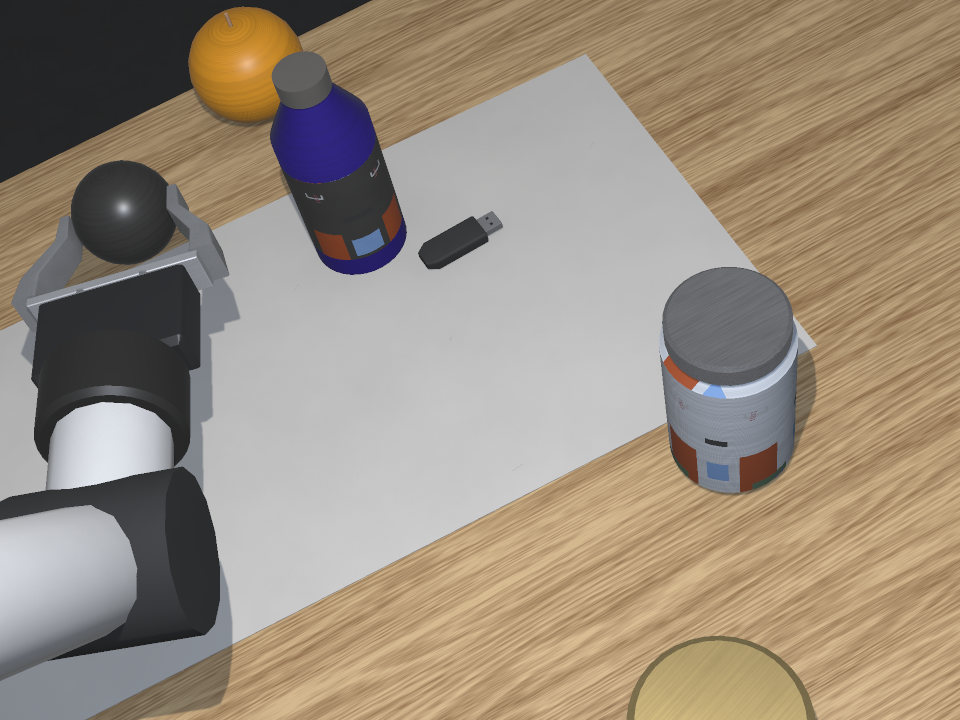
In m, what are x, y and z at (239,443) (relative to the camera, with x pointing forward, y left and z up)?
(0.805, 0.137, -0.048)

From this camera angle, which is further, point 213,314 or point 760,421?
point 213,314

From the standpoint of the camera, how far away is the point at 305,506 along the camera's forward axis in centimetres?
77.5

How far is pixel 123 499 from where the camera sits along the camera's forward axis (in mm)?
587

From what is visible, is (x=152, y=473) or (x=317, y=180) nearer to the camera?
(x=152, y=473)

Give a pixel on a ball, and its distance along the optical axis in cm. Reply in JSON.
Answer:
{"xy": [122, 212], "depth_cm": 74.5}

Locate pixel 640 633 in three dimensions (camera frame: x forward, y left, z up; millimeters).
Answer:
(704, -80, -136)

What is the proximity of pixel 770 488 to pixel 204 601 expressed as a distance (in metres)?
0.30

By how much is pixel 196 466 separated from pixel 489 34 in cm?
36.1

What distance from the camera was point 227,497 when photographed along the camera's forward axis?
78.6 centimetres

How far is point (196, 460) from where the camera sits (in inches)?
31.63

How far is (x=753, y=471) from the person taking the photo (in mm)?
714

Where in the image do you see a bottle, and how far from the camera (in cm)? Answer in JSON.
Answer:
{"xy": [335, 168], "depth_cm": 78.0}

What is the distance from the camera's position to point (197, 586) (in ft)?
1.98

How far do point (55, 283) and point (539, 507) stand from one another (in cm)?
28.4

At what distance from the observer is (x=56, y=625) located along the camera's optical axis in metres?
0.50

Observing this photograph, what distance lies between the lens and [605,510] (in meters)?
0.74

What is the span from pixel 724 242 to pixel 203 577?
0.38 metres

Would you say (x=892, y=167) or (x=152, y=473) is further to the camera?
(x=892, y=167)
